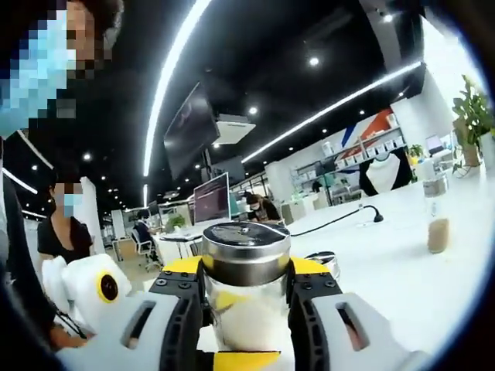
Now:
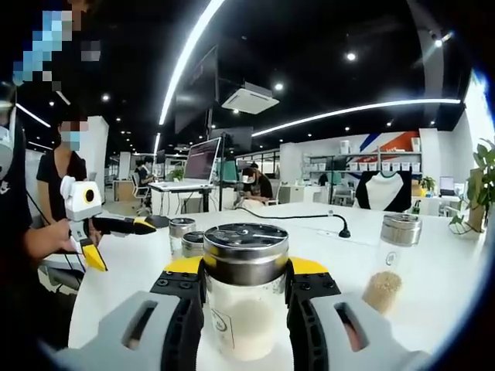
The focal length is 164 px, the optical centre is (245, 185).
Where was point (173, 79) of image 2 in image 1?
[150, 127]
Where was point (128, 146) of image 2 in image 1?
[117, 204]
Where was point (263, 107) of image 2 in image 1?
[242, 134]
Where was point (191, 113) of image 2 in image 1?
[187, 155]
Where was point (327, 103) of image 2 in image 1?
[300, 113]
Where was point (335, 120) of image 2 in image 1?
[312, 126]
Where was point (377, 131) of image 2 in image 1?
[352, 122]
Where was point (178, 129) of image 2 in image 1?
[175, 174]
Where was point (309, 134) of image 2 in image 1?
[291, 148]
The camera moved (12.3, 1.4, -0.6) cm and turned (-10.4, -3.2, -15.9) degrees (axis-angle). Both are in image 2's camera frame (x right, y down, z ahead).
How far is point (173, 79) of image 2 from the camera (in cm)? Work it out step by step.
Same point in image 1: (150, 127)
Lens distortion: too large to triangulate
Depth ≈ 213.9 cm
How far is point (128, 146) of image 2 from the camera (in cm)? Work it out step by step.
Same point in image 1: (117, 204)
Lens distortion: too large to triangulate
Depth ≈ 521.4 cm
